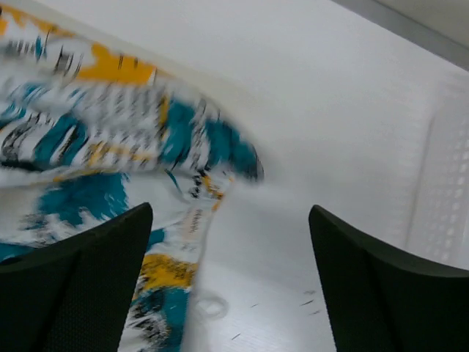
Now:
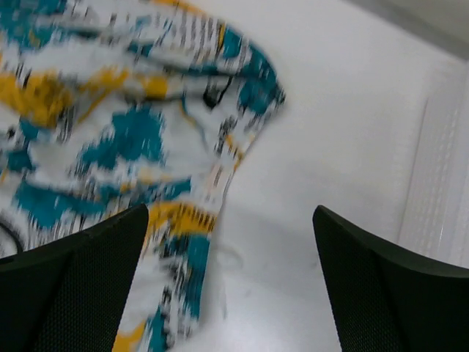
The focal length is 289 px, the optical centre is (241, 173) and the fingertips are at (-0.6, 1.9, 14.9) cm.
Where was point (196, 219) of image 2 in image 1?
[172, 271]
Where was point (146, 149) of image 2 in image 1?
[111, 201]
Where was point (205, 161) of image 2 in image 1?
[178, 210]
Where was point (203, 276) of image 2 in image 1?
[181, 332]
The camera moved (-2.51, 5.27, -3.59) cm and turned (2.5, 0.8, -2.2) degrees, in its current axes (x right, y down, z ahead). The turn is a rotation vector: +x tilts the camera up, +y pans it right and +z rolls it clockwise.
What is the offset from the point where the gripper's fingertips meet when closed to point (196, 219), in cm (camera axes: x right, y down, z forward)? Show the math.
In image 1: (172, 271)
Lens distortion: small
With the camera's turn undone = (172, 271) rotated by (-2.5, -0.8, 2.2) degrees = (163, 283)
Parallax in y = 283 − 219 = 64 px
Pixels from centre = 283 − 173 = 110 px
Depth = (focal length × move down − pixels from centre × move ahead) / parallax = (289 × 5.27 − 110 × (-3.59)) / 64 = (1523.03 − (-394.9)) / 64 = 1917.93 / 64 = 30.0 cm
Right of the camera = (x − centre x) × depth / focal length = (196 − 241) × 30.0 / 289 = -4.7 cm
Down from the camera = (y − centre y) × depth / focal length = (219 − 173) × 30.0 / 289 = 4.8 cm
Offset = (right, down, depth) − fingertips = (-4.7, 4.8, 30.0) − (-0.6, 1.9, 14.9) = (-4.1, 2.9, 15.1) cm
Between the fingers? no
